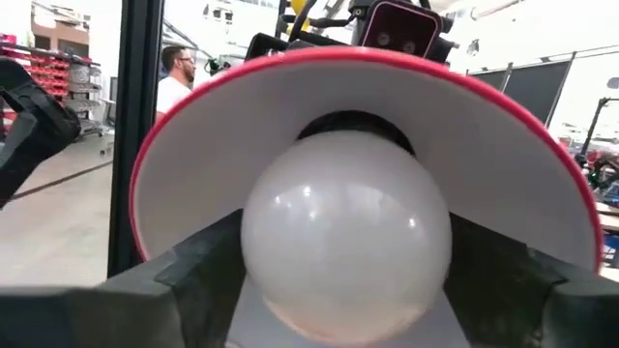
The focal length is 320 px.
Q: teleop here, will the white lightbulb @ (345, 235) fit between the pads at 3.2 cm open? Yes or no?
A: No.
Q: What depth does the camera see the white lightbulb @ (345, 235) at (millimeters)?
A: 68 mm.
